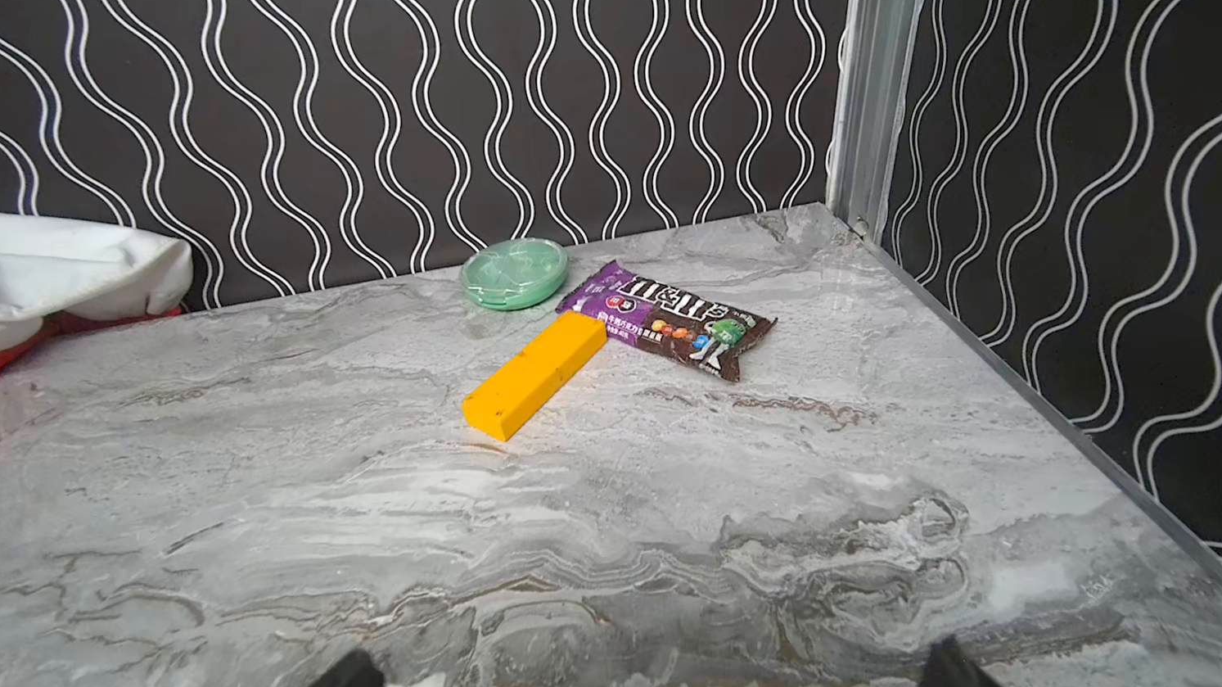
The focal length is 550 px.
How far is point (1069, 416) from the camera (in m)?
0.33
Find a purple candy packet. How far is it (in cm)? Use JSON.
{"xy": [660, 317], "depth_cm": 32.7}
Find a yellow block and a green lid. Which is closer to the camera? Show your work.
Yellow block: at (496, 409), depth ≈ 28.2 cm
Green lid: at (512, 273), depth ≈ 37.8 cm
Compare the depths: 28.2 < 37.8
Closer to the camera: yellow block
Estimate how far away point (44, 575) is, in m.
0.24
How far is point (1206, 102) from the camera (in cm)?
22.8
